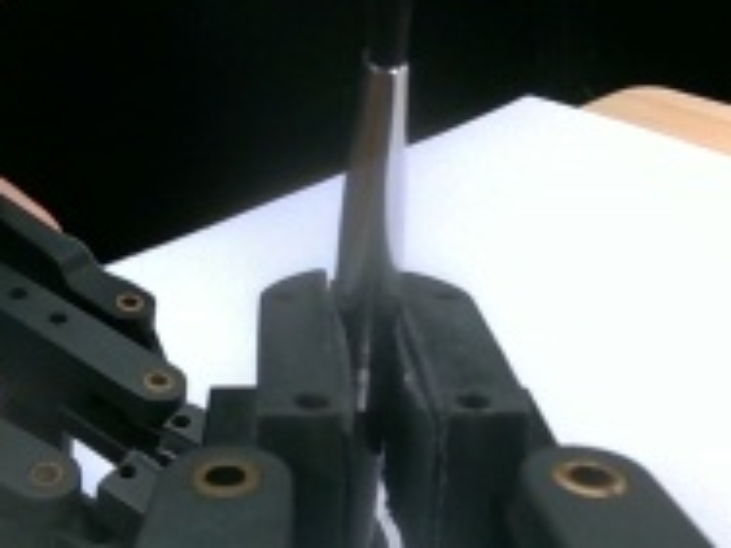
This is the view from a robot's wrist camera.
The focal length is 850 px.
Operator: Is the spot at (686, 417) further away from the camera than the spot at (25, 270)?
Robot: Yes
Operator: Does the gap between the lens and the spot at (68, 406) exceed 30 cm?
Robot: No
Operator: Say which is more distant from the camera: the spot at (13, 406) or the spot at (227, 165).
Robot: spot at (227, 165)
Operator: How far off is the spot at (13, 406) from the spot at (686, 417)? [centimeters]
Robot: 24.5
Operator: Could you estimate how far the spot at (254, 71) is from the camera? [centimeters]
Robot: 99.8
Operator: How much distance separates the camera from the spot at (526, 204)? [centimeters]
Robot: 47.0
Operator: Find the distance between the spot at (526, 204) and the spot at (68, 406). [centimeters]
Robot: 35.6
